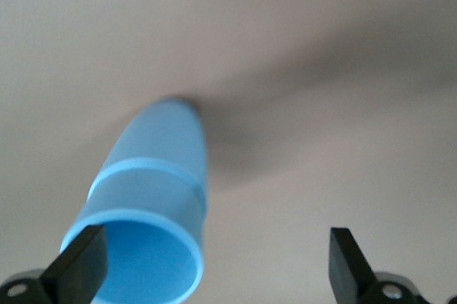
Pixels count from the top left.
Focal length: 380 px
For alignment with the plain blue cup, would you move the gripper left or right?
Left.
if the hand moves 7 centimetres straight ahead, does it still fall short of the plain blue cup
No.
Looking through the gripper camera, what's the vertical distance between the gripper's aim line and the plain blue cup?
Up: 0.5 centimetres.
